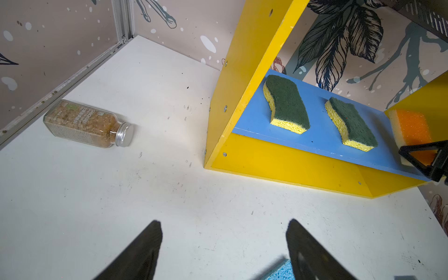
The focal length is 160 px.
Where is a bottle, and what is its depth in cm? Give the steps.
Location: (75, 121)
Opposite edges: (83, 142), (93, 107)
Size in the image = sqrt((93 - 83)^2 + (142 - 107)^2) = 36 px
True size: about 6.0 cm
Distance from the camera = focal length * true size / size in the image = 160 * 6.0 / 36 = 26.7 cm
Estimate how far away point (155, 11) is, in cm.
49.5
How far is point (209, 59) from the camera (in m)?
0.578
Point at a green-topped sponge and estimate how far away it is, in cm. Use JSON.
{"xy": [288, 116], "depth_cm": 26.0}
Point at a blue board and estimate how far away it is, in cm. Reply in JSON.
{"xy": [319, 140], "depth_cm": 29.1}
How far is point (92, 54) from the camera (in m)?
0.450
